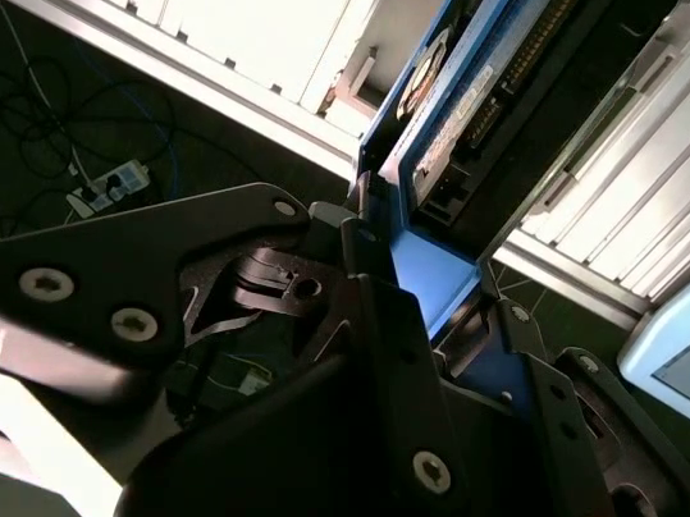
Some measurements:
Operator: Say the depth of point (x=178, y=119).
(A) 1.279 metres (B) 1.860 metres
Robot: (A)
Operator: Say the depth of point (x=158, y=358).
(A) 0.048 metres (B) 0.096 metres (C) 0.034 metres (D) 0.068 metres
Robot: (D)
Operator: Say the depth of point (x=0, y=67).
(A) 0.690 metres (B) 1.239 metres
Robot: (B)
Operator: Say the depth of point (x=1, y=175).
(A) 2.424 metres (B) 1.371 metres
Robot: (B)
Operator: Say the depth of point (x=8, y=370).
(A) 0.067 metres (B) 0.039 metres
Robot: (A)
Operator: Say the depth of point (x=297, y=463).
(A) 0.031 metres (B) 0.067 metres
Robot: (B)
